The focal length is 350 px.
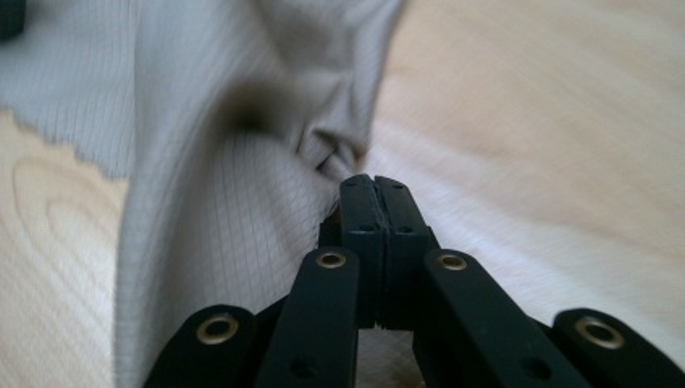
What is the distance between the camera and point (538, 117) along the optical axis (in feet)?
0.446

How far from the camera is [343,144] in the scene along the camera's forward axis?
11.4cm

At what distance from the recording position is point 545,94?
0.140 meters

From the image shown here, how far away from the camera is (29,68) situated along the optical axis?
0.460 feet

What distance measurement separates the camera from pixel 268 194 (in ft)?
0.333

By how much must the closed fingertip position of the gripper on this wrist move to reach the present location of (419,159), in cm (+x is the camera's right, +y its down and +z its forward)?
(1.9, -1.9, 1.6)

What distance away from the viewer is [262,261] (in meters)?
0.095

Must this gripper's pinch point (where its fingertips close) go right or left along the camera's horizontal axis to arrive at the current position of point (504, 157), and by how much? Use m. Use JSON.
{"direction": "right", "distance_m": 0.051}

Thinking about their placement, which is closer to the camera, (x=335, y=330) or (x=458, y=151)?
(x=335, y=330)

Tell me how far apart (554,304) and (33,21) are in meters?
0.225

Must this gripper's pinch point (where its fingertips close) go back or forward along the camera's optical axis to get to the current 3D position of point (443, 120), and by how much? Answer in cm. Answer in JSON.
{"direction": "forward", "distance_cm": 2.2}

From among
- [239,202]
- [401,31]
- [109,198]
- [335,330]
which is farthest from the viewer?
[401,31]

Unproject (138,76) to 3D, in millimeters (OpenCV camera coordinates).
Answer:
(-77, -44, 131)

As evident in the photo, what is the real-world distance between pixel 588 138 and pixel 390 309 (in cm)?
11.0

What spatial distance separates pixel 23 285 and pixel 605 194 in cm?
19.9

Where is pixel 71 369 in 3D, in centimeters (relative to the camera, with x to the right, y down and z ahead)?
(-8.0, 5.2, 10.3)

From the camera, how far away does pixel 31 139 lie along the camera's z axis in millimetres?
129

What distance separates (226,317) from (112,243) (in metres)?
0.080

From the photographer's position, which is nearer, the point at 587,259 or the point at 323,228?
the point at 323,228

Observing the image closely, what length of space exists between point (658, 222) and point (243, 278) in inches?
5.52

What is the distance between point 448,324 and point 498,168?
0.276 ft

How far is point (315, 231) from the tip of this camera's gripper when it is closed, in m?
0.022

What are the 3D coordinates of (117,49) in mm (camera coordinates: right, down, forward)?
(-92, -59, 143)

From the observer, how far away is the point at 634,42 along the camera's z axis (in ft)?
0.492

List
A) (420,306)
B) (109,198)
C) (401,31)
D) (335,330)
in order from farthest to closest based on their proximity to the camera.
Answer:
(401,31) > (109,198) > (420,306) > (335,330)

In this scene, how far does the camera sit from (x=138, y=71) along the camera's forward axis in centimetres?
13.1

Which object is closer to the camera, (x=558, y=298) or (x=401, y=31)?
(x=558, y=298)
